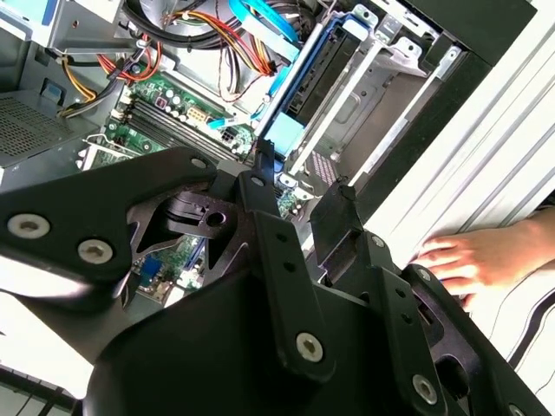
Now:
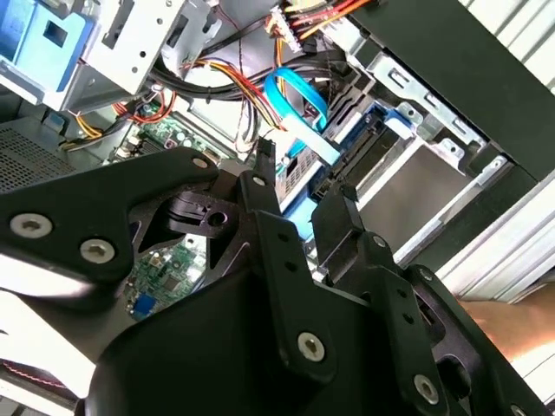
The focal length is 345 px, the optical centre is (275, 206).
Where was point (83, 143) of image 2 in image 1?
[80, 108]
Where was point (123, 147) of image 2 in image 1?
[117, 108]
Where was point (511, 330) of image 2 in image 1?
[508, 263]
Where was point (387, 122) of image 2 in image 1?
[344, 26]
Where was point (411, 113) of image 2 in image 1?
[366, 14]
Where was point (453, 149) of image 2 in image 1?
[410, 48]
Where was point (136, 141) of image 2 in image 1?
[128, 100]
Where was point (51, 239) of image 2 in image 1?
on the gripper
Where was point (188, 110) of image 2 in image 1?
[174, 69]
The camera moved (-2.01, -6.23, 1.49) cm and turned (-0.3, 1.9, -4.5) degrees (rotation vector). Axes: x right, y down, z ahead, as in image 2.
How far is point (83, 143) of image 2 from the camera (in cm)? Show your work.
In image 1: (80, 108)
Lens distortion: small
Without the rotation = (80, 108) rotated by (0.3, -1.9, 4.5) degrees = (73, 88)
Disparity in y = 88 - 143 = -55 px
Pixels from centre = 88 - 206 = -118 px
Depth = (focal length * move down - pixels from centre * move ahead) / disparity = (345 * (-6.23) - (-118) * 1.49) / (-55) = (-2149.35 - (-175.82)) / (-55) = -1973.53 / (-55) = 35.9 cm
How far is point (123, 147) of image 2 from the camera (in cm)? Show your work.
In image 1: (117, 108)
Lens distortion: small
Without the rotation = (117, 108) rotated by (0.3, -1.9, 4.5) degrees = (111, 92)
Disparity in y = 92 - 147 = -55 px
Pixels from centre = 92 - 206 = -114 px
Depth = (focal length * move down - pixels from centre * move ahead) / disparity = (345 * (-6.23) - (-114) * 1.49) / (-55) = (-2149.35 - (-169.86)) / (-55) = -1979.49 / (-55) = 36.0 cm
